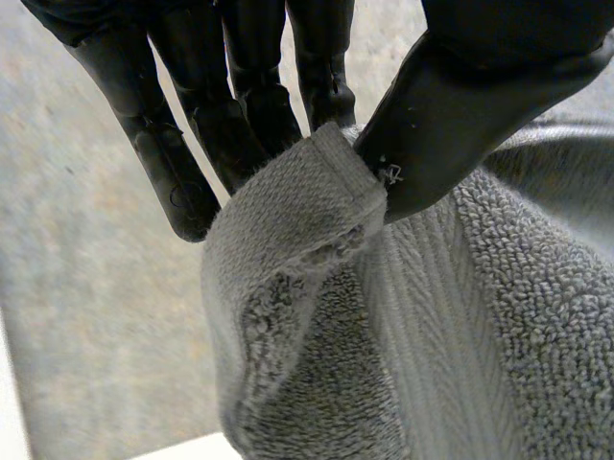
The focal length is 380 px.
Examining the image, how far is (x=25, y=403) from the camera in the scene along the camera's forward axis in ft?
1.836

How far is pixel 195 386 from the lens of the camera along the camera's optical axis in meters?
0.627

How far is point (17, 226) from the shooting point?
0.555 m

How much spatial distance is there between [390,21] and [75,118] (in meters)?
0.592

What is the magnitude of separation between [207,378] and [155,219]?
27.9 cm

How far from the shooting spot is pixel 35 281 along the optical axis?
562 mm

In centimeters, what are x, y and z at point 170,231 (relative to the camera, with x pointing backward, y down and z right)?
(-61.5, -0.3, -22.5)

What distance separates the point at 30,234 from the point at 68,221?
5.4 centimetres

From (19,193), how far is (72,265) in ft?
0.428

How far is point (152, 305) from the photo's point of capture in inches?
23.94

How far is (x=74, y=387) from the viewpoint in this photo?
1.895ft

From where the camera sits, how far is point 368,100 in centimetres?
71.9

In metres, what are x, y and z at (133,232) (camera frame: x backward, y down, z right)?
(-0.600, -0.001, -0.278)

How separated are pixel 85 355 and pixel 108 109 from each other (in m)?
0.386

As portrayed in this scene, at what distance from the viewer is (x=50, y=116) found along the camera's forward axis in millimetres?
565

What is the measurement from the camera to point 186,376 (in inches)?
24.56

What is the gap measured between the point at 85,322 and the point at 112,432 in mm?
182

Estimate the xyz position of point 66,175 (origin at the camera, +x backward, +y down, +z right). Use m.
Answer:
(-0.572, -0.088, -0.370)
